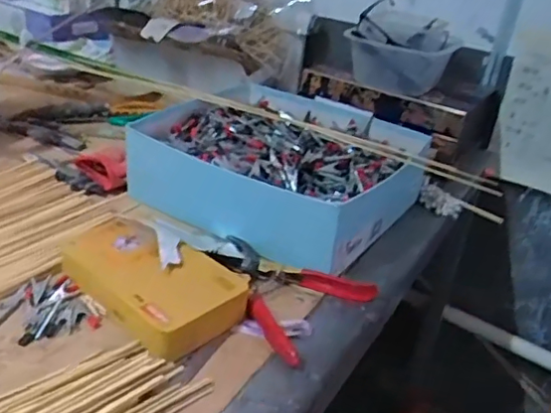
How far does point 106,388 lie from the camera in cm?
46.6

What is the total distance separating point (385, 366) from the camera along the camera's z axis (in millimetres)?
1231

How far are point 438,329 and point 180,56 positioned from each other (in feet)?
2.45

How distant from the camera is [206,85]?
1.09m

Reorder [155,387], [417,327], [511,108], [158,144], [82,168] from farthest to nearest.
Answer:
[417,327]
[511,108]
[82,168]
[158,144]
[155,387]

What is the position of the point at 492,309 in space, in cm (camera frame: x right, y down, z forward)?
(42.7, 20.2, 113.3)

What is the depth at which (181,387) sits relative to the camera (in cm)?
48.3

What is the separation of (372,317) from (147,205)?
0.32m

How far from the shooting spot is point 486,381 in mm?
1204

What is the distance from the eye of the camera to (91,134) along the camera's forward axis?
3.008 ft

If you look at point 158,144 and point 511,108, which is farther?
point 511,108

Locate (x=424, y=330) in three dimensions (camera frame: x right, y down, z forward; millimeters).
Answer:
(309, 258, 1200)

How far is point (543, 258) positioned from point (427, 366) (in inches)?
13.12

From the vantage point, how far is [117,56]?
44.63 inches

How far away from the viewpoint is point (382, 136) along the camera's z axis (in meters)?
0.80

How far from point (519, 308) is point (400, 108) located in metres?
0.48

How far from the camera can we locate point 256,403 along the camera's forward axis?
1.578 ft

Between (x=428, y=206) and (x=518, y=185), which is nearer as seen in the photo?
(x=428, y=206)

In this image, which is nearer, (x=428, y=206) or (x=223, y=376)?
(x=223, y=376)

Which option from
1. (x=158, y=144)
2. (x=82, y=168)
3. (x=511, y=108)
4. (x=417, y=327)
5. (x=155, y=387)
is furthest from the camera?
(x=417, y=327)

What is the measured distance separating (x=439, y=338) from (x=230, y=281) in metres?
0.78

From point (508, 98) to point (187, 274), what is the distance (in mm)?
733

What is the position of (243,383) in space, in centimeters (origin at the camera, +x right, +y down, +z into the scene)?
(-2.8, 15.5, 50.3)
